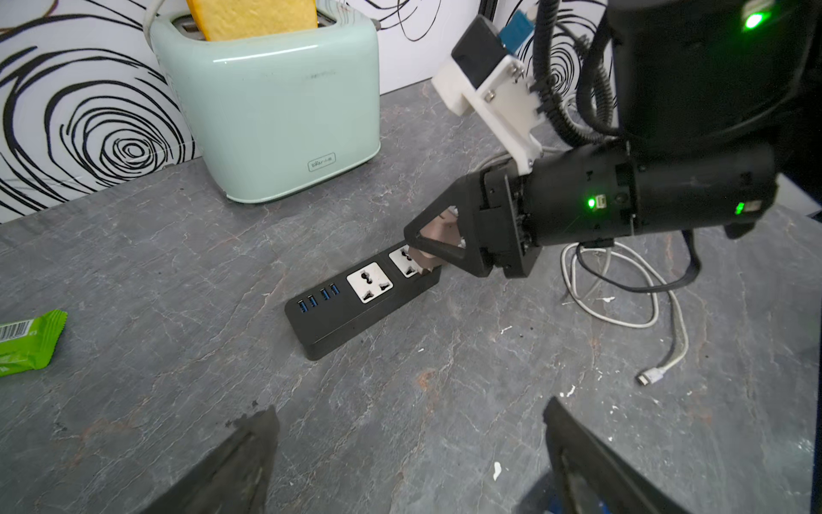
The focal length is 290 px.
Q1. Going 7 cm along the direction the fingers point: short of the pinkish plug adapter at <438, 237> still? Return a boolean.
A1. True

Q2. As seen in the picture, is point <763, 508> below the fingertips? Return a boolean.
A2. True

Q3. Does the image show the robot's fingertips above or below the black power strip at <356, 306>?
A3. Below

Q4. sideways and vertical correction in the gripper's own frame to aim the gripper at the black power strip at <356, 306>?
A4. 47 mm left, then 66 mm down

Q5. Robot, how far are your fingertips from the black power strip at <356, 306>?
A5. Around 172 mm

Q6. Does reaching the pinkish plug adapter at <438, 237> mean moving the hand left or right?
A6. Right

